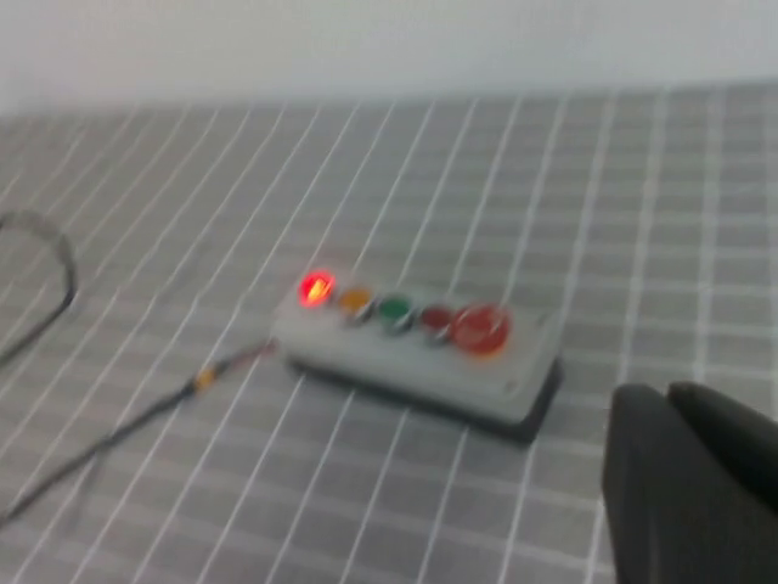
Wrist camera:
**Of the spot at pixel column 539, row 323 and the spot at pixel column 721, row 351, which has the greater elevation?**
The spot at pixel column 539, row 323.

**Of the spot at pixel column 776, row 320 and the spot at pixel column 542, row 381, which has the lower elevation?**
The spot at pixel column 776, row 320.

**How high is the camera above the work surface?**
16.9 inches.

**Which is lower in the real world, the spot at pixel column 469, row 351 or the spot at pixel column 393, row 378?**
The spot at pixel column 393, row 378.

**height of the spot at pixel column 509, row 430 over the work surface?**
0.7 inches.

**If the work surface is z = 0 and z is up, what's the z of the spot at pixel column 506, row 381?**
2.6 inches.

